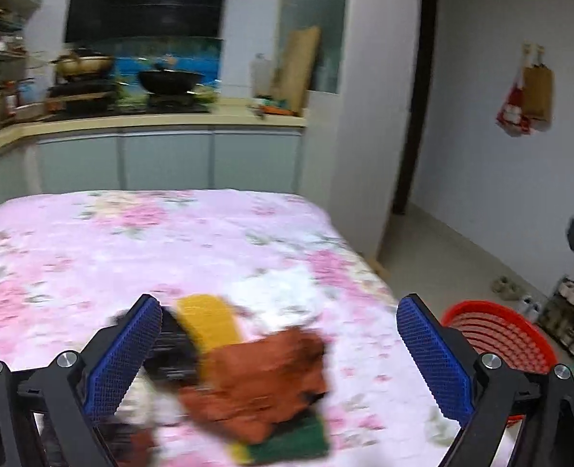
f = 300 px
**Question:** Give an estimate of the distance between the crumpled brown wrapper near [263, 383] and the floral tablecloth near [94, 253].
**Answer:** ~30.0cm.

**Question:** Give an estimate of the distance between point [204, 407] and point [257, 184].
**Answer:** ~112.9cm.

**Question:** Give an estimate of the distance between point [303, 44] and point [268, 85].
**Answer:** ~40.6cm.

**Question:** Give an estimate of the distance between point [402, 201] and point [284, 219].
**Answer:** ~218.8cm.

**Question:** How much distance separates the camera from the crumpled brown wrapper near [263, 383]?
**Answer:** ~16.2cm.

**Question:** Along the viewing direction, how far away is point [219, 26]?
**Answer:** ~121.0cm.

